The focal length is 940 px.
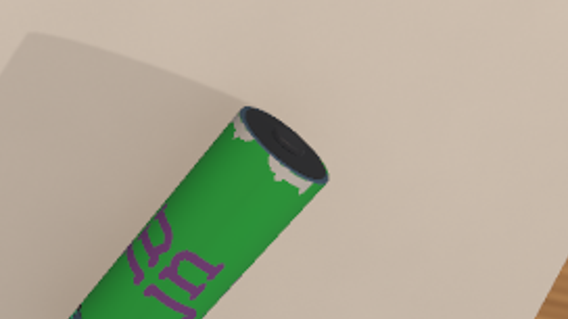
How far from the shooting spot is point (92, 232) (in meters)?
0.191

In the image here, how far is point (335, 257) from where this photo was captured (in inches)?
8.18

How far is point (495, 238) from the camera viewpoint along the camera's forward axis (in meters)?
0.214

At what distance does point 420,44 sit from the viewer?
18.5cm

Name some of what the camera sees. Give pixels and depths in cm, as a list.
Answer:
- battery [182,261]: 17.5 cm

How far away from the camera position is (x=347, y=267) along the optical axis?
21.0cm
